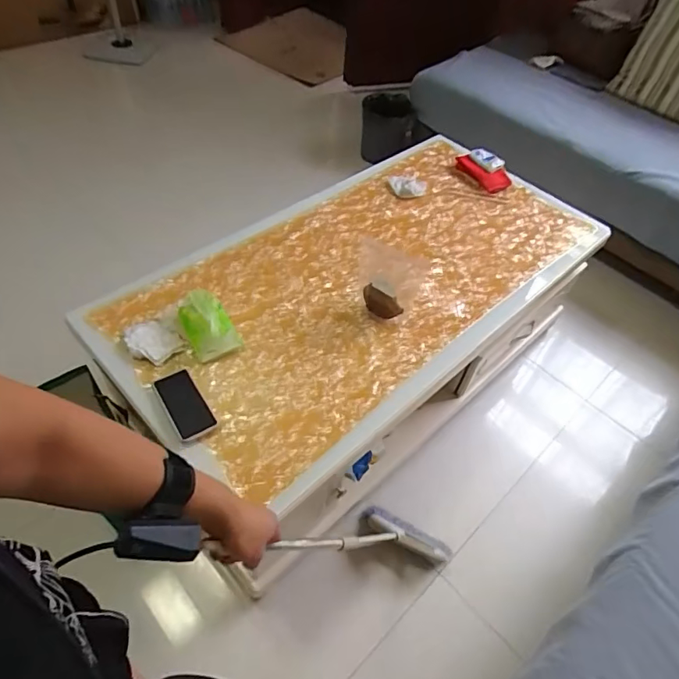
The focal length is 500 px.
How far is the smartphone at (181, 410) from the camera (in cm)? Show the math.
Edge pixels: (168, 375), (202, 436)
Actual size parallel to the image plane ≈ 14.2 cm
Size in the image = √((202 - 168)² + (436 - 375)²) = 70 px
Depth = focal length × actual size / size in the image = 500 × 14.2 / 70 = 101.4 cm
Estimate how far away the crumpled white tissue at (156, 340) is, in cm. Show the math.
Edge pixels: (133, 358), (173, 331)
Actual size parallel to the image plane ≈ 10.4 cm
Size in the image = √((173 - 133)² + (358 - 331)²) = 48 px
Depth = focal length × actual size / size in the image = 500 × 10.4 / 48 = 108.3 cm
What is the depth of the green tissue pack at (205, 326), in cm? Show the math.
Edge pixels: (188, 293), (224, 356)
Actual size parallel to the image plane ≈ 16.2 cm
Size in the image = √((224 - 188)² + (356 - 293)²) = 73 px
Depth = focal length × actual size / size in the image = 500 × 16.2 / 73 = 111.0 cm
